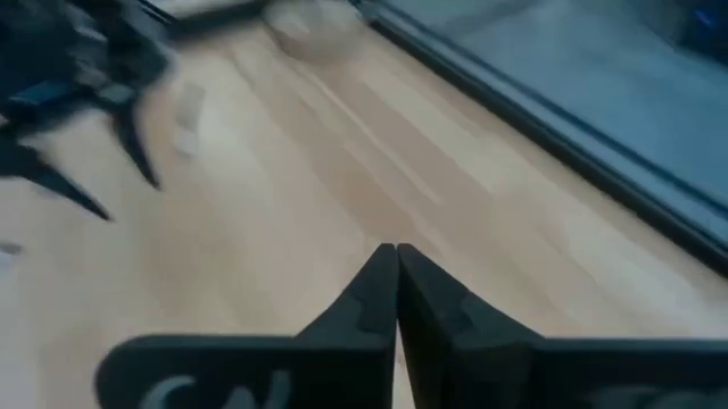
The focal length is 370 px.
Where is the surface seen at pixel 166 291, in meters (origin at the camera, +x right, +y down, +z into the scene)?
(-0.175, 0.078, 0.328)

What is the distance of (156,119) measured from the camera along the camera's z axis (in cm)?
48.1

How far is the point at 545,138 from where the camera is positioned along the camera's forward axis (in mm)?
439

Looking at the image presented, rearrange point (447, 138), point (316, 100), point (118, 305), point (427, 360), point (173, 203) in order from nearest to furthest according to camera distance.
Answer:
point (427, 360)
point (118, 305)
point (173, 203)
point (447, 138)
point (316, 100)

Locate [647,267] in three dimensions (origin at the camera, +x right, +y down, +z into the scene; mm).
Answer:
(266, 60, 344)

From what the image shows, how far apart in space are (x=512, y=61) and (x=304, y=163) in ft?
6.53

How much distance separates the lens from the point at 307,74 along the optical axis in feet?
1.81

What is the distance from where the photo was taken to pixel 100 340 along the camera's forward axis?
301mm

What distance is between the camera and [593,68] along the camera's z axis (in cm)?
201.1

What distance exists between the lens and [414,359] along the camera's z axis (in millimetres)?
84

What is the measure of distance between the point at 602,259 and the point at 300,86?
42.6cm

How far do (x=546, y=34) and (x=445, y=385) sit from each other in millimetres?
2667

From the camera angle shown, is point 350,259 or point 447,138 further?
point 447,138

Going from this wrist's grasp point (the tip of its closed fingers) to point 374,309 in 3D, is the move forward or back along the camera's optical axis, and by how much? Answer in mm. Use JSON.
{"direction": "back", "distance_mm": 42}

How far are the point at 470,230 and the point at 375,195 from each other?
0.10 m

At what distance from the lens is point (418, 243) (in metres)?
0.36

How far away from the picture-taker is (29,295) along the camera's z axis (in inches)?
12.82

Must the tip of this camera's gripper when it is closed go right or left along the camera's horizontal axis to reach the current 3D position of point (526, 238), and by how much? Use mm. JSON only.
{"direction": "right", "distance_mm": 150}

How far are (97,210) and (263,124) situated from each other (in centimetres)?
22.6

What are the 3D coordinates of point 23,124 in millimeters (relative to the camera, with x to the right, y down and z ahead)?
(-235, -55, 254)

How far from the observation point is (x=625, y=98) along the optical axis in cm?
183.7

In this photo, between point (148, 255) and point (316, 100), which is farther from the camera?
point (316, 100)

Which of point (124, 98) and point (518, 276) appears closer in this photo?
point (124, 98)

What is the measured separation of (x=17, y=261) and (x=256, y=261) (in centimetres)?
22.6

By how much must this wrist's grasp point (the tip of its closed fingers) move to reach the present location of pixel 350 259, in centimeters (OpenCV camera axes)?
(-2.2, 3.4, 24.1)

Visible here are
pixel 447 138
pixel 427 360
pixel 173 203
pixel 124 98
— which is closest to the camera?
pixel 427 360

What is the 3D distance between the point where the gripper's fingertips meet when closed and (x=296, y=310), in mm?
231
